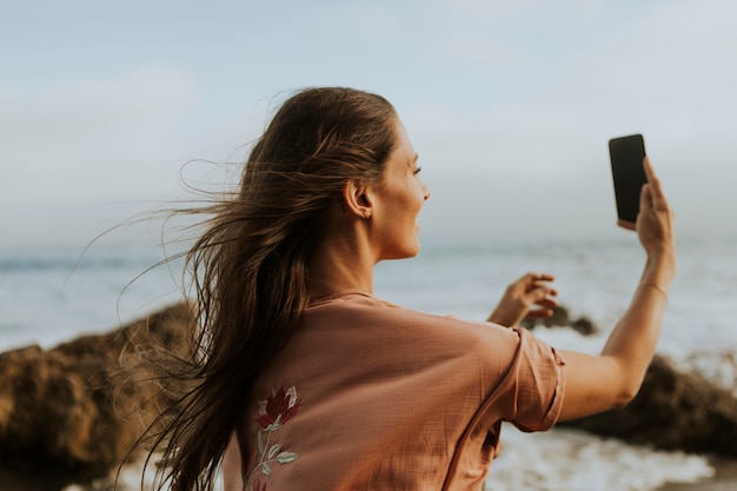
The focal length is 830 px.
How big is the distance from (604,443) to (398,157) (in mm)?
3978

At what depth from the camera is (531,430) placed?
1600 mm

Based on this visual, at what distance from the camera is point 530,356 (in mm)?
1520

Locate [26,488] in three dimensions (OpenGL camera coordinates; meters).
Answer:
(-1.83, -1.30, -4.42)

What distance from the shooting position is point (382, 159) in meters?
1.77

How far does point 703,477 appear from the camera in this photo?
15.1ft

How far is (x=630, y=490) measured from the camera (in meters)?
4.67

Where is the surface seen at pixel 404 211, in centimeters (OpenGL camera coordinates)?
(8, 7, -177)

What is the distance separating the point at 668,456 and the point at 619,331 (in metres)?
3.51

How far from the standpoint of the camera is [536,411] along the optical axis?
1538 millimetres

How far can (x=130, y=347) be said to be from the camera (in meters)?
5.34

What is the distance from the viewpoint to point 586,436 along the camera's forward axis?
17.5ft

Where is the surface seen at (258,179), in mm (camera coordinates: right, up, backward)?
(-236, 141, -1771)

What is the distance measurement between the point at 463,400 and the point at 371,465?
0.21 m

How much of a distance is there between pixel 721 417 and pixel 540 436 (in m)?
1.18

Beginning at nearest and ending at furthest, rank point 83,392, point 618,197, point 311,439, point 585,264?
1. point 311,439
2. point 618,197
3. point 83,392
4. point 585,264

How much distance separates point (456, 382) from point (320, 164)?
529 mm

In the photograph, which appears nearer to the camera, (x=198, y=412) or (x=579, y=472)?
(x=198, y=412)

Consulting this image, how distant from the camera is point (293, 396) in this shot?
1.64 meters

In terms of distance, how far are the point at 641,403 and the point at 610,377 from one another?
12.3 feet

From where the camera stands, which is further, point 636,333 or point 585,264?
point 585,264

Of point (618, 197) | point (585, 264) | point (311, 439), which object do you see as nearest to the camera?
point (311, 439)
